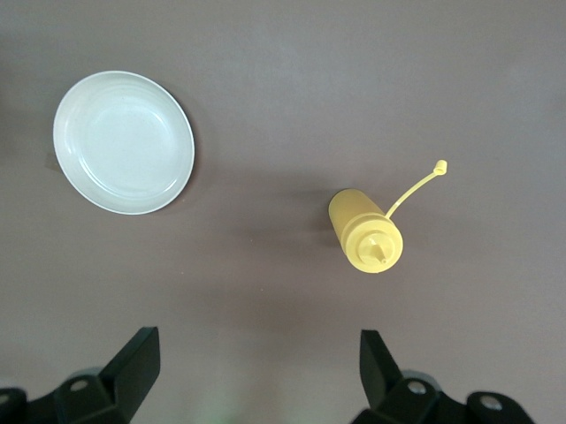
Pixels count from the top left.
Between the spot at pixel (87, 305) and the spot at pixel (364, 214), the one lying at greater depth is the spot at pixel (87, 305).
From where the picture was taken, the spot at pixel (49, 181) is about five hundred seventeen millimetres away.
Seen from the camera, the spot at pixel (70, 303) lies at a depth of five hundred seventy-one millimetres.
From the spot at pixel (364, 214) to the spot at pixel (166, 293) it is three hundred sixty-three millimetres.
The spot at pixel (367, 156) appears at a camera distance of five hundred millimetres.
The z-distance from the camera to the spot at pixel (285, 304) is five hundred sixty-six millimetres.
